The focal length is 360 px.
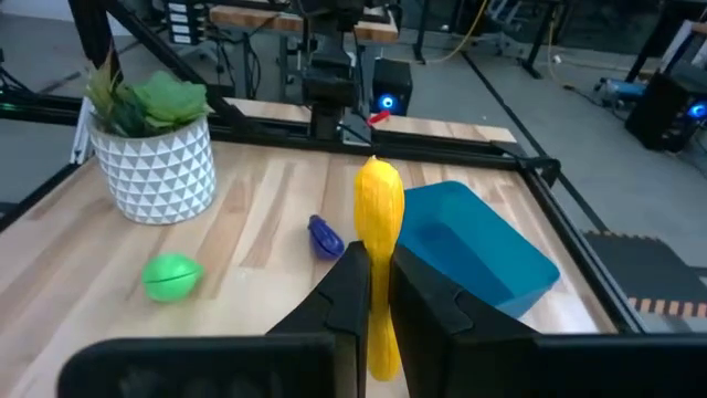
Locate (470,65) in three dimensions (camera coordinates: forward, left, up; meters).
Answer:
(4.199, -1.383, 1.537)

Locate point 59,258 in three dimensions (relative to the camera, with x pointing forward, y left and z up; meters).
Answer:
(0.404, 0.331, -0.069)

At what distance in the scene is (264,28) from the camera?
4.893 ft

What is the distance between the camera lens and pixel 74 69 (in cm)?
284.0

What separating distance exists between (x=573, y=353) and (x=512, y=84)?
4371 millimetres

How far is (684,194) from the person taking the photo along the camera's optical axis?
2.400 meters

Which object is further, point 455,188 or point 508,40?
point 508,40

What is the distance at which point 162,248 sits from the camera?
0.432 metres

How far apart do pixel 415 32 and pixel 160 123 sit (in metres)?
4.657

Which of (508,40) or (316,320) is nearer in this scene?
(316,320)

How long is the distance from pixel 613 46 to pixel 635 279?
3.955 m

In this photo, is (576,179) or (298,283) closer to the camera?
(298,283)

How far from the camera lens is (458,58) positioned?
14.501 ft

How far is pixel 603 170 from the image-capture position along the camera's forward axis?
253.9 centimetres

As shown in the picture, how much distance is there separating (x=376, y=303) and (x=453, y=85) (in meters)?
3.856

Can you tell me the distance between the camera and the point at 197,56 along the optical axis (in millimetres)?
3289

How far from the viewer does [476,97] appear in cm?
341.5
